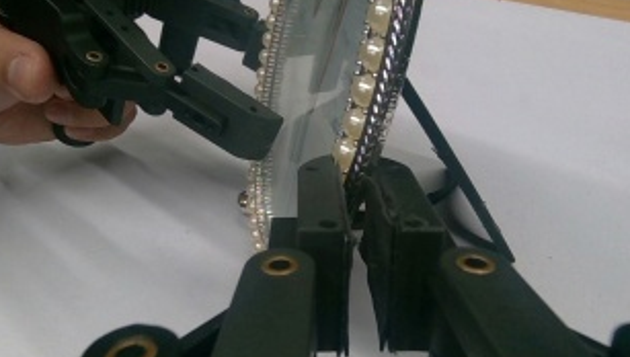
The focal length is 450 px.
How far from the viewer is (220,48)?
37.0 cm

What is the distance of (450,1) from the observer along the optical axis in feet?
1.289

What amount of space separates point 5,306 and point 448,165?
0.224 metres

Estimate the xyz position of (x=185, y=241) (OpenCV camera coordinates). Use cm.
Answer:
(-6.4, 3.1, 22.1)

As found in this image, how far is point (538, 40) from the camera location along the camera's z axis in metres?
0.329

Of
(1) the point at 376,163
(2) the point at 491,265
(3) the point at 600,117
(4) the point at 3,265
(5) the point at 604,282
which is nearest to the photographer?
(2) the point at 491,265

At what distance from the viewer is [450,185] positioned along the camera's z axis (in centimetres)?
23.0

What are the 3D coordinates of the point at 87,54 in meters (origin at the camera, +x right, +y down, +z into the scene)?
(-0.089, -0.048, 0.171)

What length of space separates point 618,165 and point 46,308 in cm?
28.6

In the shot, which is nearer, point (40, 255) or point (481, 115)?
point (40, 255)

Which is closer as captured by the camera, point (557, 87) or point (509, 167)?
point (509, 167)

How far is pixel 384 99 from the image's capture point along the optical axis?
3.75 inches

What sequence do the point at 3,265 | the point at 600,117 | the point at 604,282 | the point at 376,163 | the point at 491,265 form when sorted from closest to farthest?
the point at 491,265, the point at 376,163, the point at 604,282, the point at 3,265, the point at 600,117

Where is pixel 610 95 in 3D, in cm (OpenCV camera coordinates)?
(18.2, -5.1, 27.2)

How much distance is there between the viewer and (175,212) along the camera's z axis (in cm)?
23.6

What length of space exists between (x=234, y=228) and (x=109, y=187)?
8.6 cm

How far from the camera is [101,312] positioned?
7.70 inches

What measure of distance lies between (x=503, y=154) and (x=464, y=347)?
0.203m

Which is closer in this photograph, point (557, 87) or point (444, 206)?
point (444, 206)

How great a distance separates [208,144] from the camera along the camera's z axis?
276 millimetres

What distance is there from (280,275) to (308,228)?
11 millimetres

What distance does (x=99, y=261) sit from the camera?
0.217m

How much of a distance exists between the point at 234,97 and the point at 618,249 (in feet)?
0.577
